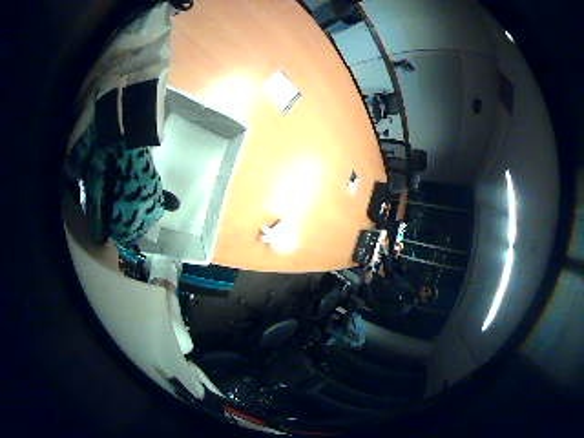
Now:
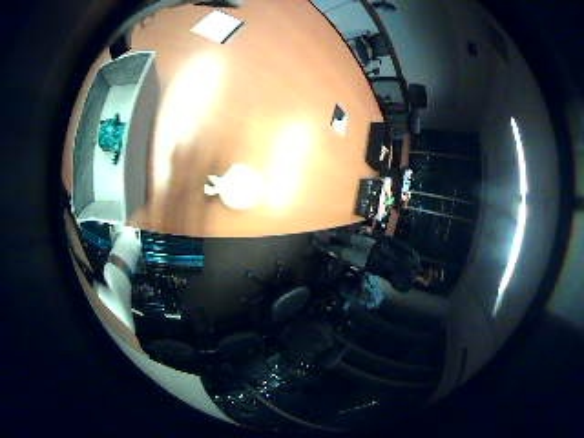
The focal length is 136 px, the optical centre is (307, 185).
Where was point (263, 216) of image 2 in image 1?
[287, 256]
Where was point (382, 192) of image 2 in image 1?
[377, 242]
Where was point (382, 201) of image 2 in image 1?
[376, 250]
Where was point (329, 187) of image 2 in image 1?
[336, 236]
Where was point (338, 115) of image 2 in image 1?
[352, 177]
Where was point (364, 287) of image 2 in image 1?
[349, 327]
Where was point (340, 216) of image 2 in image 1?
[340, 261]
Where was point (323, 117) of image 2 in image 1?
[341, 178]
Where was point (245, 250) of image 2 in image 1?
[244, 277]
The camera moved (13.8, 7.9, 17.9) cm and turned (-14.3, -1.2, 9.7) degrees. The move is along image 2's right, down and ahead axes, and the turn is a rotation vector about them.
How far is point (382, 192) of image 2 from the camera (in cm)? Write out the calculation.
In image 1: (377, 242)
Lens distortion: too large to triangulate
Depth ≈ 127.8 cm
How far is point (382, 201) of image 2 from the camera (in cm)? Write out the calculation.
In image 1: (376, 250)
Lens distortion: too large to triangulate
Depth ≈ 128.9 cm
